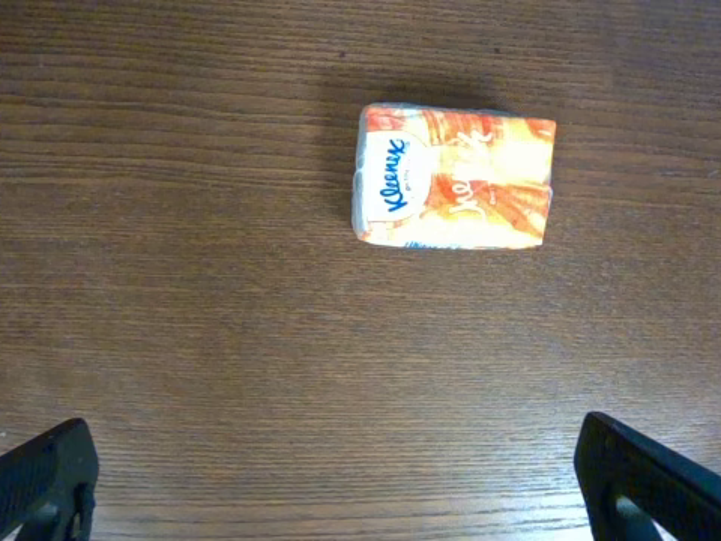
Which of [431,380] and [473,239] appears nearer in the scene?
[473,239]

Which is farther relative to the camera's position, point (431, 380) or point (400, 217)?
point (431, 380)

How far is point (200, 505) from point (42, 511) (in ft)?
0.506

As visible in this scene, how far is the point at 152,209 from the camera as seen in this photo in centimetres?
20.4

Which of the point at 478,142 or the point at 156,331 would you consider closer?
the point at 478,142

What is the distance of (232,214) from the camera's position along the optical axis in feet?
0.680

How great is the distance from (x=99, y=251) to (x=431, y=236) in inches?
5.50

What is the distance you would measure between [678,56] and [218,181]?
21.0 centimetres

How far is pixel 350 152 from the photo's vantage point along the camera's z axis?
210mm

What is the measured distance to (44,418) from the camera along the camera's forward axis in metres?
0.207

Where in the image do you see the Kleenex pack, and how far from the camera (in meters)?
[457, 179], 0.190 meters

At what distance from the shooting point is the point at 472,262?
0.220 m

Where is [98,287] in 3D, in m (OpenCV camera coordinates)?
(-0.113, 0.007, 0.204)

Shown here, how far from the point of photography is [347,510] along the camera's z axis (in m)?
0.224

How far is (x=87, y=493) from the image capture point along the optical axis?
0.091 meters

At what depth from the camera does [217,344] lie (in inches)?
8.33

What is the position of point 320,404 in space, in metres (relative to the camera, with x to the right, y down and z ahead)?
(-0.018, 0.060, 0.218)

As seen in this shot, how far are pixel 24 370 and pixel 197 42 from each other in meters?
0.159
